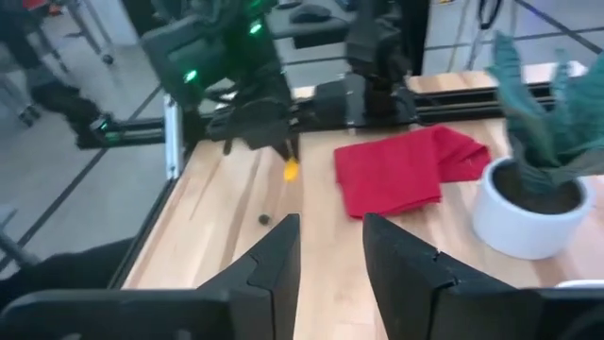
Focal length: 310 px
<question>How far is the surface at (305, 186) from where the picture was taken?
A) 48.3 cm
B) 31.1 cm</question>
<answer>A</answer>
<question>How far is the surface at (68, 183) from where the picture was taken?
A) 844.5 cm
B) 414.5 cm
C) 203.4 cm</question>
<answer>C</answer>
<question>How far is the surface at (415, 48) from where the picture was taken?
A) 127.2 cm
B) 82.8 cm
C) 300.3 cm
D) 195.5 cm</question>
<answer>B</answer>
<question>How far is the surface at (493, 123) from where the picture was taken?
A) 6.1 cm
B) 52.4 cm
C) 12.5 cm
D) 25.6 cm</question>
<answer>B</answer>
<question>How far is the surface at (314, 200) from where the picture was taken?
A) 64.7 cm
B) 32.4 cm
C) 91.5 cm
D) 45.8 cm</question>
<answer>D</answer>
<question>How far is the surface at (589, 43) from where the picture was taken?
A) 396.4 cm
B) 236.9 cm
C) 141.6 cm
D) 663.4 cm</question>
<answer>B</answer>
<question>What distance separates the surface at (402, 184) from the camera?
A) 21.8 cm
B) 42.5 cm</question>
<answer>B</answer>
